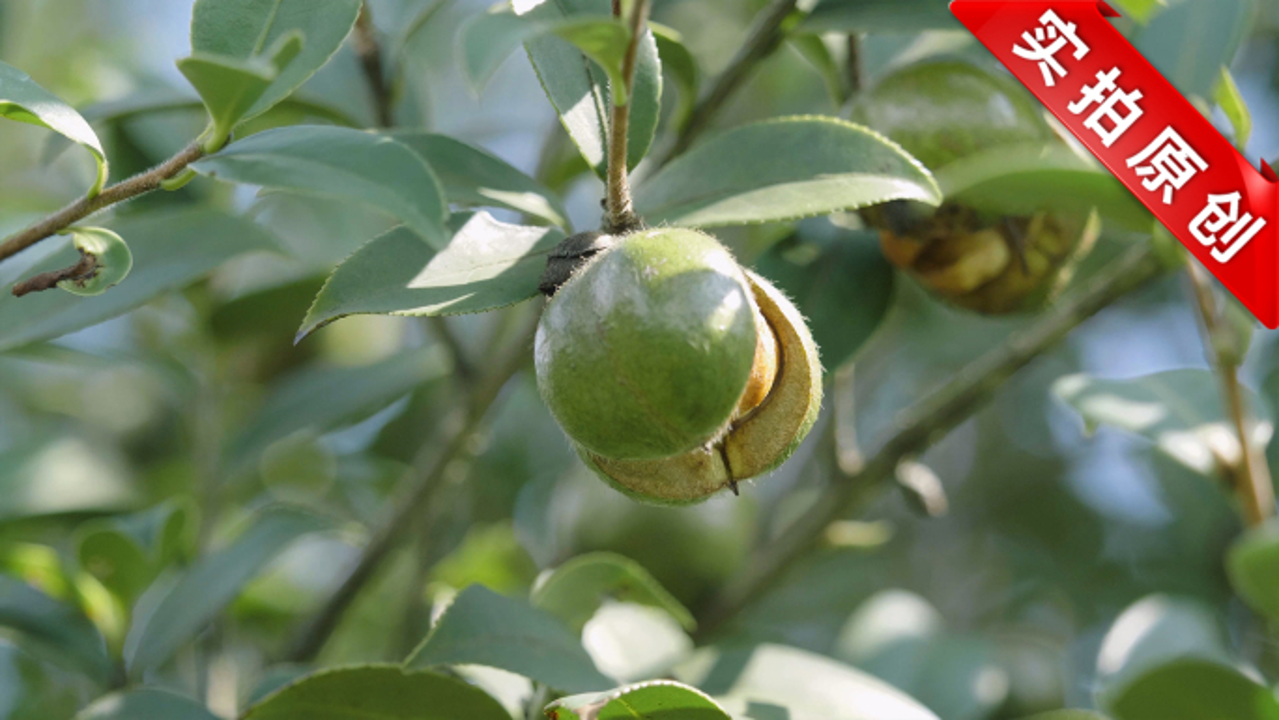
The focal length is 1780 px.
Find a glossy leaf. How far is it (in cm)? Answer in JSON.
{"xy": [782, 176], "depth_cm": 23.2}
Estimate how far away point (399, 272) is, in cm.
21.7
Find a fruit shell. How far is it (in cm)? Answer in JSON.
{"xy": [747, 432], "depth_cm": 22.9}
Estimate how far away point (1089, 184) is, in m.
0.262
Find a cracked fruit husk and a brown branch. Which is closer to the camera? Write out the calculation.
Cracked fruit husk: pixel (677, 367), depth ≈ 20.2 cm
Brown branch: pixel (926, 429), depth ≈ 31.9 cm
Compare the depths: 20.2 < 31.9
Closer: cracked fruit husk
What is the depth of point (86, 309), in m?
0.272
